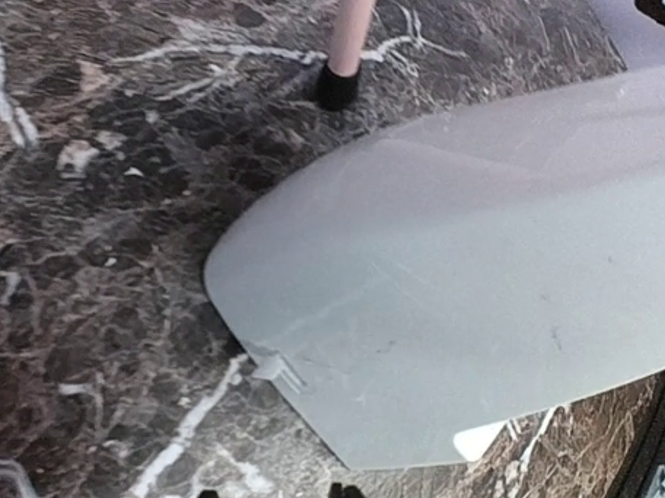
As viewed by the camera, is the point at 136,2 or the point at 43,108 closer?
the point at 43,108

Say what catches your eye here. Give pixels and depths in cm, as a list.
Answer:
- metronome [500,286]: 9.9 cm

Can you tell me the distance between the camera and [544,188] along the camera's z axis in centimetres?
8.6

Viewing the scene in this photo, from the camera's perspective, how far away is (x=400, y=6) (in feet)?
0.945

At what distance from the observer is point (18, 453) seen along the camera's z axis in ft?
0.419

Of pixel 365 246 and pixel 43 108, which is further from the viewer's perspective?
pixel 43 108

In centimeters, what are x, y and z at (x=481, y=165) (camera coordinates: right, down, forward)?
(3.3, -1.8, 10.6)

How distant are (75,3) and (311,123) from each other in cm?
11.9

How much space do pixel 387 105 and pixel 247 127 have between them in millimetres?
85

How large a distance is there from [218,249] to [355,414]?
74 mm

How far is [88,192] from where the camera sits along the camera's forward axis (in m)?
0.161

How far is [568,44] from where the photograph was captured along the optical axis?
42.5 cm

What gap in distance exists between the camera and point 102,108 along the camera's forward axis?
171mm

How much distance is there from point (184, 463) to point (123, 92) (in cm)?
14.2

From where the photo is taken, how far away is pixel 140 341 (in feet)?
0.524

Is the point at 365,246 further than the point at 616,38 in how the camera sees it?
No

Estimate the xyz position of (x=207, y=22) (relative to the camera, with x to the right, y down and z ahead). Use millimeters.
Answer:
(-55, -104, 207)

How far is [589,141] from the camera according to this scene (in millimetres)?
90
